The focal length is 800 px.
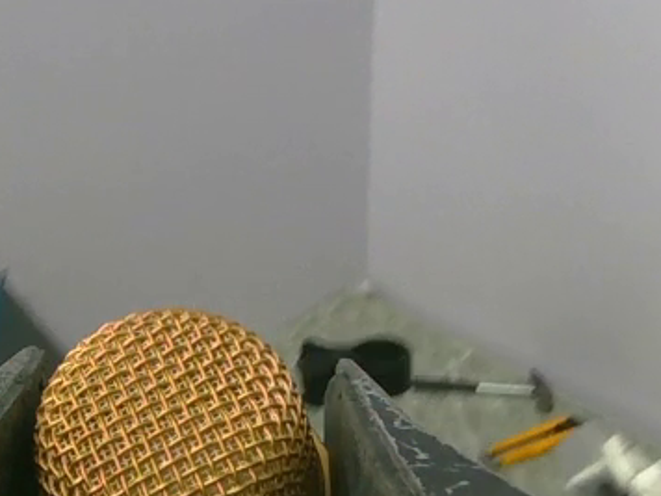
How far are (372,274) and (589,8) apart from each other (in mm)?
517

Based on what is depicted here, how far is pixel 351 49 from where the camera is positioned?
1.033 m

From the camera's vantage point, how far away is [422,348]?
1.088 metres

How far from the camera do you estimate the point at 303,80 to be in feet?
3.253

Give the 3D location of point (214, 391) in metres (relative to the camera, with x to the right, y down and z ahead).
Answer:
(-0.017, 0.020, 0.112)

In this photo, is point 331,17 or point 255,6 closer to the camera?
point 255,6

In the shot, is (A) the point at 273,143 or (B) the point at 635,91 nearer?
(B) the point at 635,91

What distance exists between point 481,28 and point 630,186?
23.6 centimetres

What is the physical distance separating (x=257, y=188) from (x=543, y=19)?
0.374 m

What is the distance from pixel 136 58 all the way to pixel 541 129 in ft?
1.478

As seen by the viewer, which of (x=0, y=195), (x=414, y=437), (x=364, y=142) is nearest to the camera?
(x=414, y=437)

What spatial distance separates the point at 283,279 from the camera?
1.099 meters

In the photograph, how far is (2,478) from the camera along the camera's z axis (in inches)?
3.55

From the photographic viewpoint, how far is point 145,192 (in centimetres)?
87.6

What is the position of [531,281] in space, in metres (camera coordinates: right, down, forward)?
(0.243, 0.042, 1.019)

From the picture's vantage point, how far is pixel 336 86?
3.407 ft

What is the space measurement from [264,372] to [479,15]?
87.1 cm

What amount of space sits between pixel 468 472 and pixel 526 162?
2.948 ft

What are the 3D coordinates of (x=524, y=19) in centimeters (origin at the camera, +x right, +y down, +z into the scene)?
(20.3, -24.2, 89.2)

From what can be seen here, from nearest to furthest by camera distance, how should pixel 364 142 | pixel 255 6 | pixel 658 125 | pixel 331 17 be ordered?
pixel 658 125 < pixel 255 6 < pixel 331 17 < pixel 364 142

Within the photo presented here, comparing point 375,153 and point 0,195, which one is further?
point 375,153

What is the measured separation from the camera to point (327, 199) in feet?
3.636

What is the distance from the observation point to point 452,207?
106.5 cm
